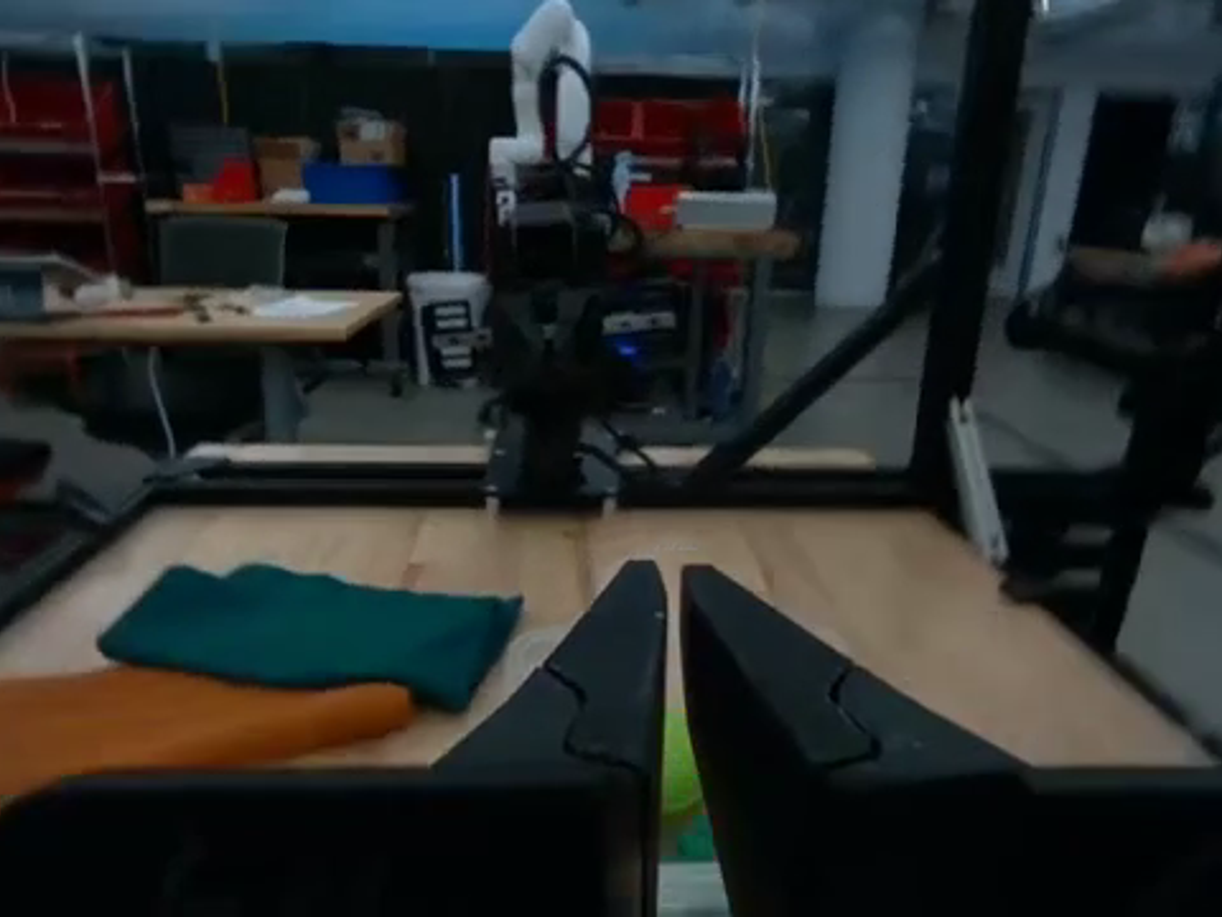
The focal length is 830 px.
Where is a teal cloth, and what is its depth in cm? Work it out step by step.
Location: (266, 625)
Edge pixels: (130, 608), (496, 656)
Size in pixels = √((496 − 130)² + (656 − 608)²) = 369 px
Real size ≈ 23.9 cm
Depth = focal length × real size / size in pixels = 830 × 23.9 / 369 = 53.8 cm
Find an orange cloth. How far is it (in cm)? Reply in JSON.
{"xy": [34, 729], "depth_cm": 43.0}
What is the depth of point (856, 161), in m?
4.975
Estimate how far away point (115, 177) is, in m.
3.966
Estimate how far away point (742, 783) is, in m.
0.078
